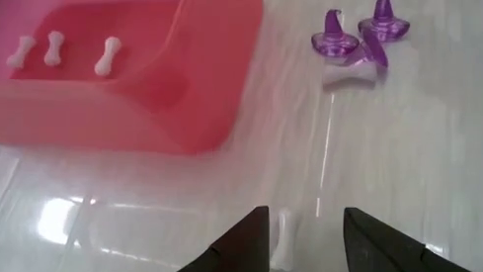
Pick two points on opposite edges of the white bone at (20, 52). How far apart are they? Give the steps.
Actual size ≈ 2.3 cm
Opposite edges: (12, 68), (28, 37)
Size in the image = √((28 − 12)² + (68 − 37)²) = 35 px
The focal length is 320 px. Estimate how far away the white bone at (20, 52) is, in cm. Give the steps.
Depth = focal length × actual size / size in the image = 320 × 2.3 / 35 = 21.0 cm
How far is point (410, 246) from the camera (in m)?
0.08
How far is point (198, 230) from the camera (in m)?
0.14
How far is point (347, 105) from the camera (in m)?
0.15
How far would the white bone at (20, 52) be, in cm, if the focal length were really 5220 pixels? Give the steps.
Depth = focal length × actual size / size in the image = 5220 × 2.3 / 35 = 343.0 cm
